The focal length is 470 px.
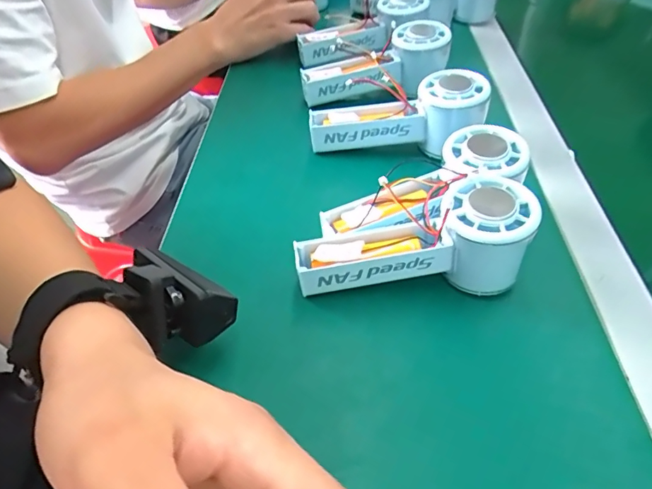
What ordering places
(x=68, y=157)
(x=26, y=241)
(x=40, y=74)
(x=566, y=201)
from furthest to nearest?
1. (x=68, y=157)
2. (x=40, y=74)
3. (x=566, y=201)
4. (x=26, y=241)

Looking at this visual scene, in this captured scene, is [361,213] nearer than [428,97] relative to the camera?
Yes

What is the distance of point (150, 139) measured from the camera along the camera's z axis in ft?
2.251

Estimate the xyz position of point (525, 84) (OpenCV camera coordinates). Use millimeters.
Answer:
(211, -169, 496)

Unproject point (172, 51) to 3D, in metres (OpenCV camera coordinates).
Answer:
(-0.176, -0.222, 0.542)

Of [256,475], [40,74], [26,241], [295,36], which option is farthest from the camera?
[295,36]

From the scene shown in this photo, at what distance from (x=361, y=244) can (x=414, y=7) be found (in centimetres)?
32.7

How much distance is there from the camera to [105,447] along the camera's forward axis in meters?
0.142

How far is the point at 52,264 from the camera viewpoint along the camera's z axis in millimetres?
272

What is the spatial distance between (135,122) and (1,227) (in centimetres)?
33.8

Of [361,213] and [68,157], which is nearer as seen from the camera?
[361,213]

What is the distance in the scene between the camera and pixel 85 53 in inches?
20.93

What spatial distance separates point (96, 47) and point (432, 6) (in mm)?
381

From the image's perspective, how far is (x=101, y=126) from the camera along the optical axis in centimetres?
59.2

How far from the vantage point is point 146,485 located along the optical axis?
5.32 inches

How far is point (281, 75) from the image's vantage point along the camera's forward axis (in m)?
0.520

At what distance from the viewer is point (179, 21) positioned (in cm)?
99.7

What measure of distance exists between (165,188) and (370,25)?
0.361m

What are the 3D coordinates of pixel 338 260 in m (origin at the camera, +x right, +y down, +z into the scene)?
(0.008, 0.010, 0.294)

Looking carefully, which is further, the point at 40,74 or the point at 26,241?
the point at 40,74

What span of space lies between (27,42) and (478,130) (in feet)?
1.329

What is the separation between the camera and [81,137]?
59.4 cm

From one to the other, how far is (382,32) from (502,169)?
28.5 cm
